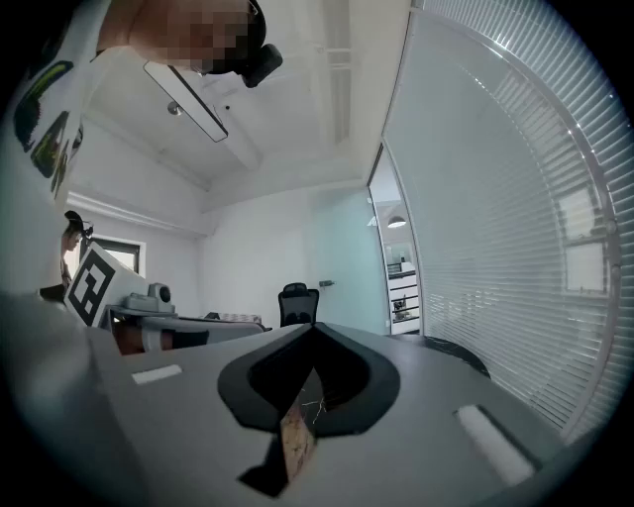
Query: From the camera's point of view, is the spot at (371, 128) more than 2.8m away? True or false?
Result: False.
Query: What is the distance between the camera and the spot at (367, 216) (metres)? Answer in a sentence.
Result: Measured from the camera, the spot at (367, 216) is 2.11m away.
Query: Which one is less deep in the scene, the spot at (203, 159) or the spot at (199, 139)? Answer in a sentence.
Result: Measured from the camera, the closer of the spot at (203, 159) and the spot at (199, 139) is the spot at (199, 139).
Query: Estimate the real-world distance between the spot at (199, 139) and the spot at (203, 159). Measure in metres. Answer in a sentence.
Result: distance from the spot at (199, 139) to the spot at (203, 159) is roughly 0.48m
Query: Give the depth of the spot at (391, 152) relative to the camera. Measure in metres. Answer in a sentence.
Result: The spot at (391, 152) sits 1.15m from the camera.
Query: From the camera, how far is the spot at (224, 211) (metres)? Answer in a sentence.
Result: Relative to the camera, the spot at (224, 211) sits at a depth of 2.47m.
